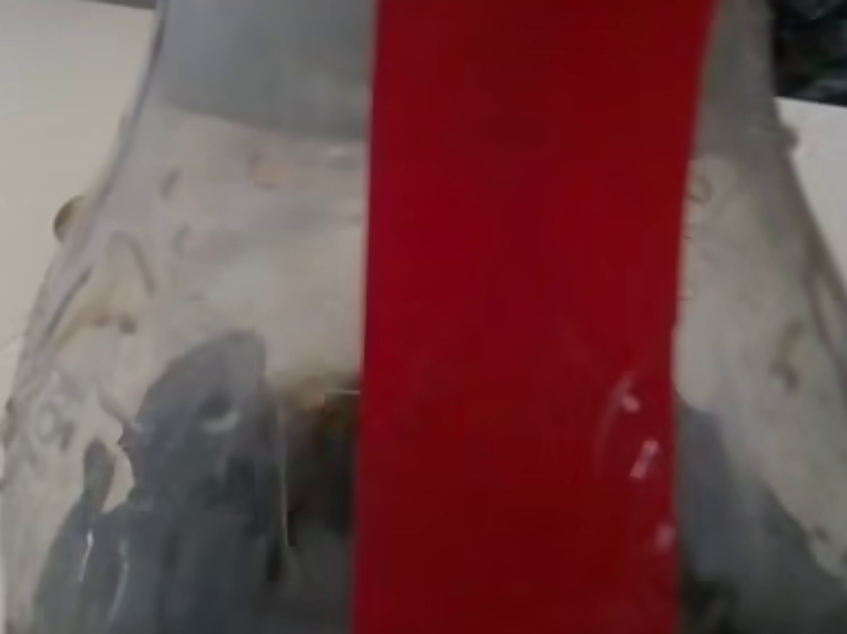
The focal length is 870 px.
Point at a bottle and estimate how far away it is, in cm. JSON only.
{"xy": [448, 439], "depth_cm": 6.4}
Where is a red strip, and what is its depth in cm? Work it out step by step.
Position in the image: (540, 36)
Endpoints: (368, 346), (670, 364)
Span in pixels = √((670 - 368)² + (364 - 346)²) = 303 px
True span ≈ 2.4 cm
Depth = focal length × true span / span in pixels = 870 × 2.4 / 303 = 6.9 cm
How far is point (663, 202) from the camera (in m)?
0.07
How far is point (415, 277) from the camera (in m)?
0.07
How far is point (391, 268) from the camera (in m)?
0.07
